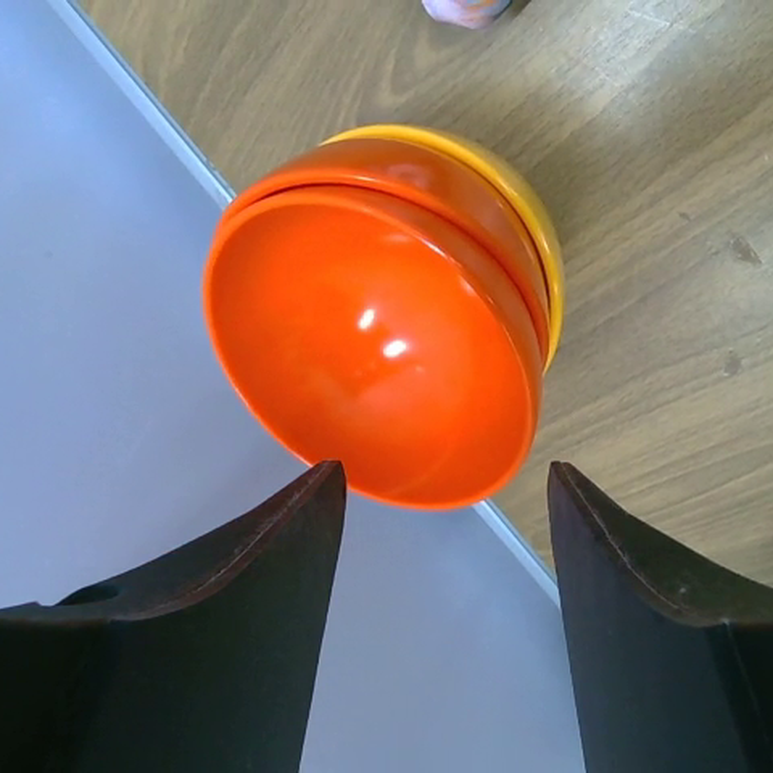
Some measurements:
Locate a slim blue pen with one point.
I don't see a slim blue pen.
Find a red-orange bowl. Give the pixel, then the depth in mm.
[372, 345], 216 mm
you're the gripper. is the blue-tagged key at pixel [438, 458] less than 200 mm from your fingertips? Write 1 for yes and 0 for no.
This image doesn't seem to have a blue-tagged key in it.
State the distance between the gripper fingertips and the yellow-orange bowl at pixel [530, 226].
about 84 mm
